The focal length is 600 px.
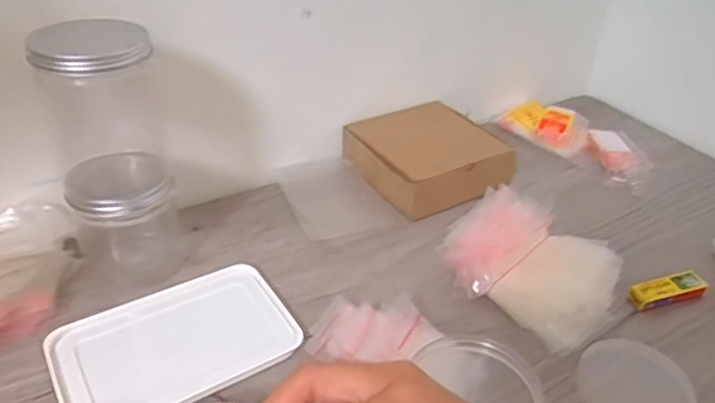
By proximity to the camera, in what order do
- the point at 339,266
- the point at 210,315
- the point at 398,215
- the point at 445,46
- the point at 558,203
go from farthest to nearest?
the point at 445,46, the point at 558,203, the point at 398,215, the point at 339,266, the point at 210,315

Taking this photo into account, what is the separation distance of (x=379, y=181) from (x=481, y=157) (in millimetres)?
130

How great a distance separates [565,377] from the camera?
21.03 inches

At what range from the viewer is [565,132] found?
2.835 ft

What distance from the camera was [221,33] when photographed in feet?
2.111

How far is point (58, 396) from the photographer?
0.500 meters

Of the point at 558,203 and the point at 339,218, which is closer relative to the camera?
the point at 339,218

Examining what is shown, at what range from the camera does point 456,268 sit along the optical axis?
0.617 m

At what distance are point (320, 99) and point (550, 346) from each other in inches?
16.77

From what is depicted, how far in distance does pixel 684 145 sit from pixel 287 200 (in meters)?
0.676

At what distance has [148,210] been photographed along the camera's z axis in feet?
1.917

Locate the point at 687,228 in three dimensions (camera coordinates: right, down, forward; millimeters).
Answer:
(447, 37, 778)

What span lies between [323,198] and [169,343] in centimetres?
25.5

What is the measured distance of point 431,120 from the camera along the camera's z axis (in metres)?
0.816

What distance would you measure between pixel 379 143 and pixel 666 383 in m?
0.417

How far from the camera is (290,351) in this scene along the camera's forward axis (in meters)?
0.544

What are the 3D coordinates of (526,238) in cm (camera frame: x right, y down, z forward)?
(17.6, 3.8, 61.3)

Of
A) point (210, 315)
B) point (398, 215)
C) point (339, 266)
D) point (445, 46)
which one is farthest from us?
point (445, 46)

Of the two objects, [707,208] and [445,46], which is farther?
[445,46]

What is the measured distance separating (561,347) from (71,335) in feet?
1.438

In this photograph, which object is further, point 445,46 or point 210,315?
point 445,46

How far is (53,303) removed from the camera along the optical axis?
577 mm

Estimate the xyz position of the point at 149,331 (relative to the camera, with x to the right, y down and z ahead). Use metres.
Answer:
(-0.188, 0.117, 0.568)
